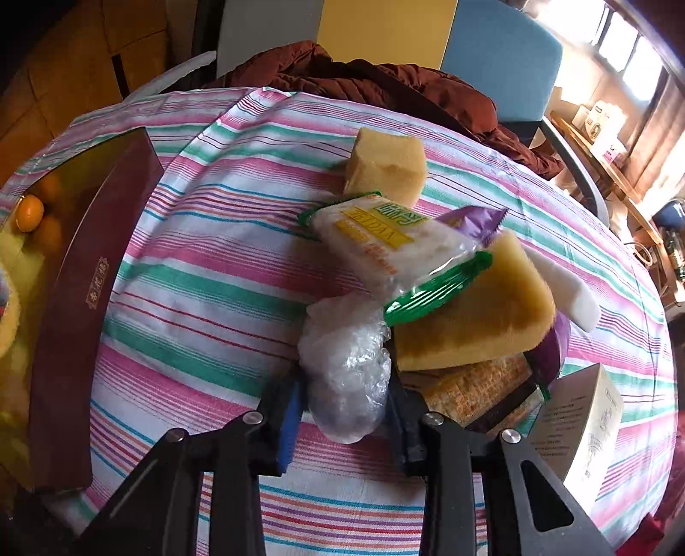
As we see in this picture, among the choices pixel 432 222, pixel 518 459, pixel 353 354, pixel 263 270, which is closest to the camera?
pixel 518 459

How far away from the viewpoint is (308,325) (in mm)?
117

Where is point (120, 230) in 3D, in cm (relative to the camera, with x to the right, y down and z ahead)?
(-16.3, -5.1, 13.7)

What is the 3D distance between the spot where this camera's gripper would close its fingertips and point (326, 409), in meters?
0.035

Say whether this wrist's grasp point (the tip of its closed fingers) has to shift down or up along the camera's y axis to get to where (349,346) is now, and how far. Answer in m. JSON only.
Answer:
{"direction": "up", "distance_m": 0.019}

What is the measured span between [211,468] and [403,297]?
0.090 metres

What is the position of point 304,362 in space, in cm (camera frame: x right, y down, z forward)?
(-1.6, 2.6, 10.8)

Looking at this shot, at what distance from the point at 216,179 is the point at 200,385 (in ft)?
0.510

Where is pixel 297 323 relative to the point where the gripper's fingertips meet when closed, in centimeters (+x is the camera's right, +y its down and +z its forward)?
(-2.5, -2.3, 1.2)

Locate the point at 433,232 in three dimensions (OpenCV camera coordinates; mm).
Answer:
(42, -31, 113)

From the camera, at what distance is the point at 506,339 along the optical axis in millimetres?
96

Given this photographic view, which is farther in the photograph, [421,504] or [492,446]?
[421,504]

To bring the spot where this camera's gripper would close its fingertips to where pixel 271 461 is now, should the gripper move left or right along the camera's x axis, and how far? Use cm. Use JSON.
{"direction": "left", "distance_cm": 2.1}

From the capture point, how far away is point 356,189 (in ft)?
0.569

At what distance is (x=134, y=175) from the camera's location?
139mm

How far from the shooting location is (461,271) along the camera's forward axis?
99 millimetres

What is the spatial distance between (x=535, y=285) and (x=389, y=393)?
79 mm

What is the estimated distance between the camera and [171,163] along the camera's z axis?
0.613ft

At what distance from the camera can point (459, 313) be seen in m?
0.104

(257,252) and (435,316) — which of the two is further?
(257,252)

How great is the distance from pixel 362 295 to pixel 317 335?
0.027 metres

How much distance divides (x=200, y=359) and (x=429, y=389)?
118 mm

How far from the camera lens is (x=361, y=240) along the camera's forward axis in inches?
4.81

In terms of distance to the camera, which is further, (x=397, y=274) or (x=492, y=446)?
(x=397, y=274)

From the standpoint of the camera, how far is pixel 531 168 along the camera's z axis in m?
0.336

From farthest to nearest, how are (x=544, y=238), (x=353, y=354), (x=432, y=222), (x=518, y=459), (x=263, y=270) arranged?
1. (x=544, y=238)
2. (x=263, y=270)
3. (x=432, y=222)
4. (x=353, y=354)
5. (x=518, y=459)

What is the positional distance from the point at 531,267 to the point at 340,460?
0.425 feet
